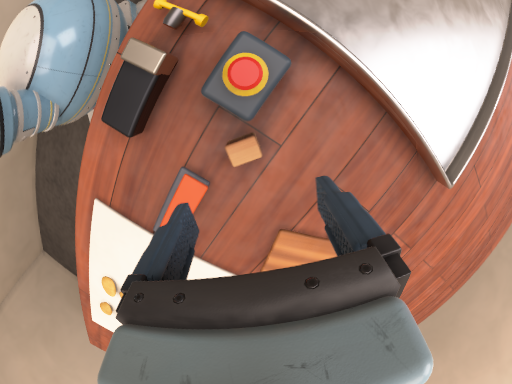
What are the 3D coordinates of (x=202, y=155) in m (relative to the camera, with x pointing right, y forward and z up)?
(-0.075, 0.282, 0.051)

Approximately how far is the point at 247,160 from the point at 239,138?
0.102 ft

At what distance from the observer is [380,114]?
25.5cm

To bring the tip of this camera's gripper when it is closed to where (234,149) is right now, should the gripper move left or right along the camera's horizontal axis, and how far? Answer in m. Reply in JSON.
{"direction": "left", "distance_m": 0.025}

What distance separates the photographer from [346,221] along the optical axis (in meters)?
0.093

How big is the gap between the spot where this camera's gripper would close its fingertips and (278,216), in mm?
182

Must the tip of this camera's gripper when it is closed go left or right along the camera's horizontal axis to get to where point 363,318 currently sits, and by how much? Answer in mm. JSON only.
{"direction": "right", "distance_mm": 29}

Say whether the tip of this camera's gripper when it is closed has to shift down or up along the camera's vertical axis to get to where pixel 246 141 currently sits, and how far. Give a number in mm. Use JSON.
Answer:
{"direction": "up", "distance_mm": 72}

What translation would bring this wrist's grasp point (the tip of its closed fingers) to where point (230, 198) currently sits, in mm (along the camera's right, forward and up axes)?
(-37, 160, 1)

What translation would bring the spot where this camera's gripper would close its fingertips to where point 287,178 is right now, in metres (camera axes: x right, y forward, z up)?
(0.048, 0.147, 0.030)

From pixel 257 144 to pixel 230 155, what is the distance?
3.6 cm

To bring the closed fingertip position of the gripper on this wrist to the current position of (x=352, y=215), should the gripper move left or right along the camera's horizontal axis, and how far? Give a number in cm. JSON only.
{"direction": "right", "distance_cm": 4.9}

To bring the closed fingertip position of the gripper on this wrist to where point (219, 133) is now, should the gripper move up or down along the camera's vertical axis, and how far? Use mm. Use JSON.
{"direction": "up", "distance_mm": 89}

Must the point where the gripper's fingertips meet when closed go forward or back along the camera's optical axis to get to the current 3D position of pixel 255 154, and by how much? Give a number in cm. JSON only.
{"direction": "forward", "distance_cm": 9.9}

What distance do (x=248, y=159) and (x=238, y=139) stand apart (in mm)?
29

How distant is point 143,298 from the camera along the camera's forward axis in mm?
60

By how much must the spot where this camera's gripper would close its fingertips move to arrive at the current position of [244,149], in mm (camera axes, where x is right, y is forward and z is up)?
(-12, 96, 62)

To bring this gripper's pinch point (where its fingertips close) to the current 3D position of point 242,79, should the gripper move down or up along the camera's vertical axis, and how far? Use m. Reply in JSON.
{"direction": "up", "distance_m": 0.122}

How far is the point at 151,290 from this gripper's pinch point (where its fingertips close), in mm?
100

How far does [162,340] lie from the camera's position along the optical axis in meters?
0.044
